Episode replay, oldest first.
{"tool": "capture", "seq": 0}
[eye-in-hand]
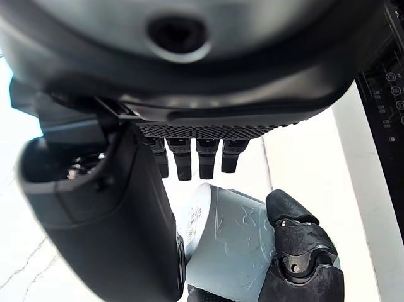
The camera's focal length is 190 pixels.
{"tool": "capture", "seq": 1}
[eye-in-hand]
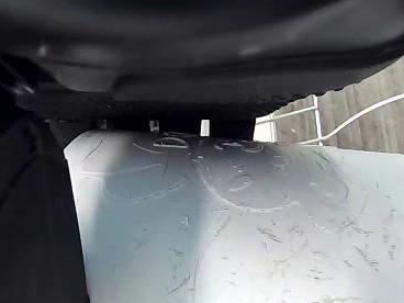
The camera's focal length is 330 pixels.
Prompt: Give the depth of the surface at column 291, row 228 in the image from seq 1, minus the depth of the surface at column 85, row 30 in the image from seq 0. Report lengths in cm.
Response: 4.9

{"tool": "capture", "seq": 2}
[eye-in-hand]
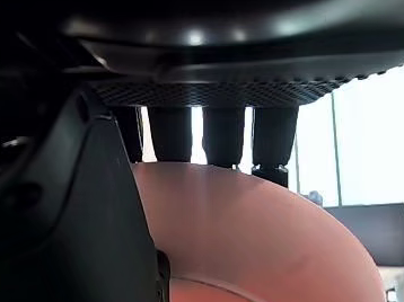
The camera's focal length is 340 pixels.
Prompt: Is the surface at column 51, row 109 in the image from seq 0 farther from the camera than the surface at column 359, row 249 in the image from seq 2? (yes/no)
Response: no

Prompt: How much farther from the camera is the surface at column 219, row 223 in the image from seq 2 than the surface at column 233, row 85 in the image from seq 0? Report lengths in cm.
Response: 5.2

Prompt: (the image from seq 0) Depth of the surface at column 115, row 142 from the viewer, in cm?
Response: 5.5

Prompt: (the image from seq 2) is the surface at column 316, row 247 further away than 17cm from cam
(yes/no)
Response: no

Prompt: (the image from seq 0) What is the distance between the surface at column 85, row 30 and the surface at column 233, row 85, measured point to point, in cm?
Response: 3.5

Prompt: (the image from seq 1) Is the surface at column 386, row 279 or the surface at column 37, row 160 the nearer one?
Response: surface at column 37, row 160

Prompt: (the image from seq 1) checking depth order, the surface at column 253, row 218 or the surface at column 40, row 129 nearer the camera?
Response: surface at column 40, row 129

